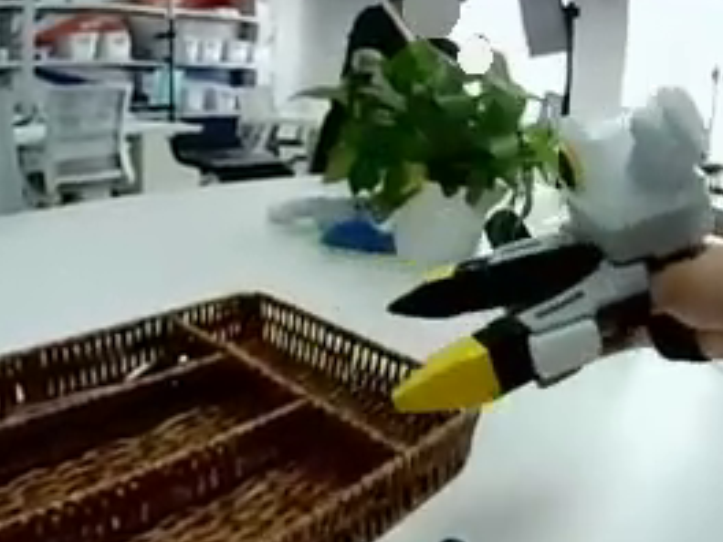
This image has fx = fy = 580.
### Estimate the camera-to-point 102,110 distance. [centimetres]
I'd estimate 259.3 cm.

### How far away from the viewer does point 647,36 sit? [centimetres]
Around 450.7 cm.

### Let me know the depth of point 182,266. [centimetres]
72.8 cm.

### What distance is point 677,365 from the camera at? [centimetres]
61.4 cm from the camera.

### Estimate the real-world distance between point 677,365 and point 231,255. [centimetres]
Roughly 60.6 cm in a straight line.

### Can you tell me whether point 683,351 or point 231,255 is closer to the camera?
Point 683,351 is nearer the lens.

